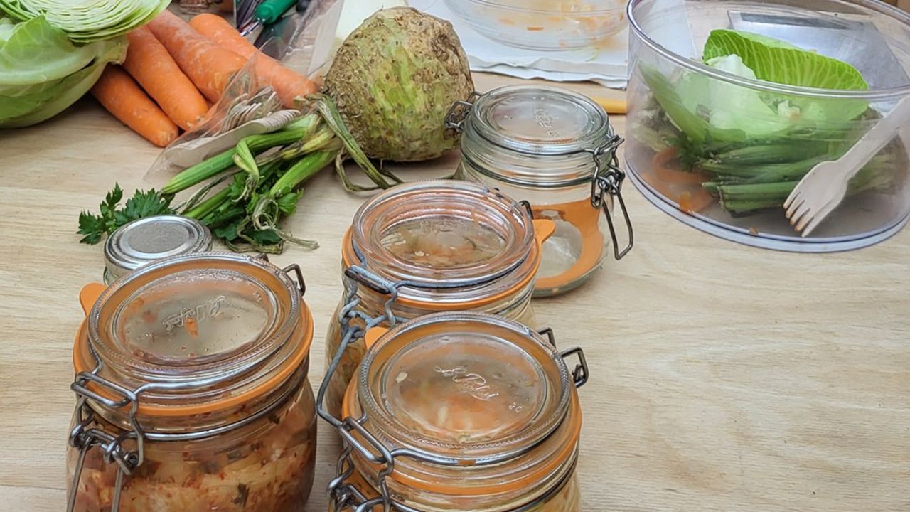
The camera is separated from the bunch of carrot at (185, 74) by 103.2 cm.
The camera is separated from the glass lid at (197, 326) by 53.2 cm.
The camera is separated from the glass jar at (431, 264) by 57.6 cm.
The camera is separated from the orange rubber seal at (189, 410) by 50.2 cm.
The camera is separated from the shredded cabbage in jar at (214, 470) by 52.9 cm.
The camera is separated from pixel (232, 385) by 50.8 cm.
